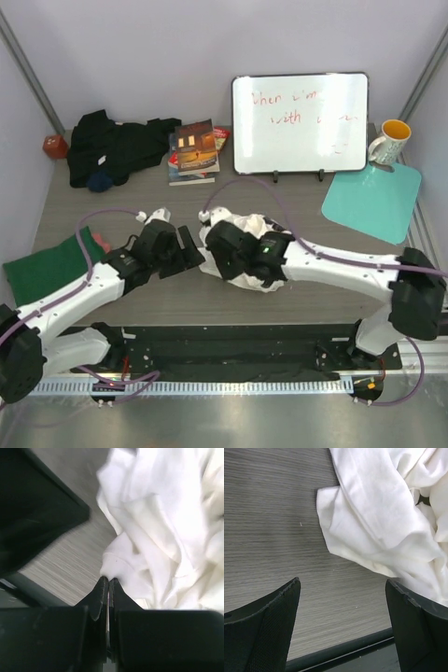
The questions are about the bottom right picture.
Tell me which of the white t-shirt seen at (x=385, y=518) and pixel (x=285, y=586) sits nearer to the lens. Pixel (x=285, y=586) sits closer.
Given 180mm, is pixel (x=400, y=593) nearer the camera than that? Yes
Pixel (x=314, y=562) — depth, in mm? Somewhere near 216mm.
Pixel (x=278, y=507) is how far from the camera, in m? It's roughly 0.182m from the lens.
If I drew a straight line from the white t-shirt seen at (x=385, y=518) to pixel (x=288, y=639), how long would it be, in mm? About 151mm, straight-line.
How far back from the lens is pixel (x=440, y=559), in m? Somewhere near 0.216m.
